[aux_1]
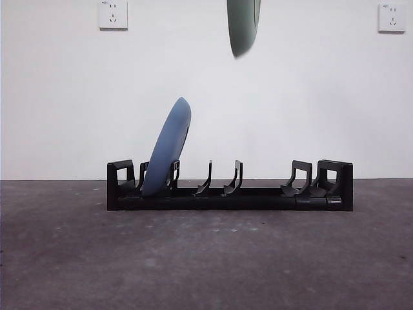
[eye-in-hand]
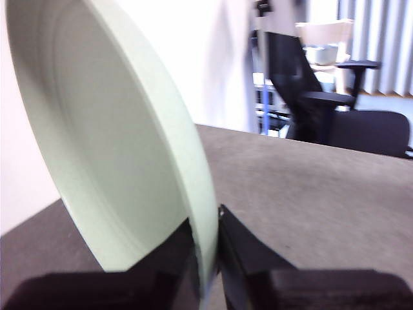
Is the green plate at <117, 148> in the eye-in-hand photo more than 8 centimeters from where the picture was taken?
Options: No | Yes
Yes
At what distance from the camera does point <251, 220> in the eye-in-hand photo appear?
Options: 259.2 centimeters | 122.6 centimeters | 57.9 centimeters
57.9 centimeters
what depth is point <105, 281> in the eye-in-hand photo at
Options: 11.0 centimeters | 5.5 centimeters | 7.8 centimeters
5.5 centimeters
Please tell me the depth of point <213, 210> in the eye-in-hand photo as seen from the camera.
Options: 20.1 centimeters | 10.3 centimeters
10.3 centimeters
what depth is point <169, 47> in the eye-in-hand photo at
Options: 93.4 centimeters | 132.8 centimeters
93.4 centimeters
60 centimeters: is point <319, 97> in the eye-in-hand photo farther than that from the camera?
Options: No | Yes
Yes
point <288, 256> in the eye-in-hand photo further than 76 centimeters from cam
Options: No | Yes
No
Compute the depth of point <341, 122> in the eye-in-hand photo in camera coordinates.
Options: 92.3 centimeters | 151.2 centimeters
151.2 centimeters
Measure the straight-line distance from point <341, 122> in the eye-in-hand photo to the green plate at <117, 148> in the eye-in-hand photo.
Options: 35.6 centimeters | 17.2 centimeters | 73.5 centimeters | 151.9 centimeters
151.9 centimeters
